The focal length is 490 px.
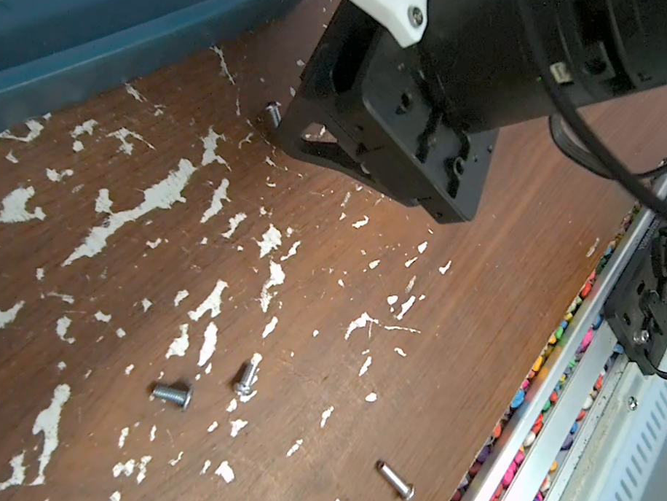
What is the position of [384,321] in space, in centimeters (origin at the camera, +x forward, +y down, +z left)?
(27.5, 3.8, -3.0)

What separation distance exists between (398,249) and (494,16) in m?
0.17

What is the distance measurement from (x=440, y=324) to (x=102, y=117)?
0.20 meters

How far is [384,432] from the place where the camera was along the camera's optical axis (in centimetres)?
26.4

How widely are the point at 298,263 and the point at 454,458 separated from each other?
0.14 m

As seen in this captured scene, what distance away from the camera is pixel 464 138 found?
6.62 inches

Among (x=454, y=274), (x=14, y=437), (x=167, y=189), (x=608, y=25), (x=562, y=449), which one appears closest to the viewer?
(x=608, y=25)

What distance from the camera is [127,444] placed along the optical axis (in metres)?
0.21

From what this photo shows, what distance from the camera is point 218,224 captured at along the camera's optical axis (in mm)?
240

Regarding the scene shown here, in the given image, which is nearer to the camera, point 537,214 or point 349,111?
point 349,111

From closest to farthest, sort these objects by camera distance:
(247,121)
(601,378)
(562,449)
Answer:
1. (247,121)
2. (562,449)
3. (601,378)

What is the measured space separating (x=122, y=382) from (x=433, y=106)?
6.37 inches

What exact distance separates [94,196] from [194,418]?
0.326ft

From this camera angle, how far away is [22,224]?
20.4cm

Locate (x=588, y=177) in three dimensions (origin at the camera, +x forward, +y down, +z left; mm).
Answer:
(392, -56, -212)

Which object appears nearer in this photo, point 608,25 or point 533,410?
point 608,25

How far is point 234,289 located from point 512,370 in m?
0.19

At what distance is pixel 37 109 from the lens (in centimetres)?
20.2

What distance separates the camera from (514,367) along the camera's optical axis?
318 mm

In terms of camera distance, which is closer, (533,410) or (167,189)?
(167,189)

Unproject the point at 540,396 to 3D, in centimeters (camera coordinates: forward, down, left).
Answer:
(32.5, 9.4, -14.3)

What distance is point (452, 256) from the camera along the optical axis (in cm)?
30.7

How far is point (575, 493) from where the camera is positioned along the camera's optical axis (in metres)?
0.32
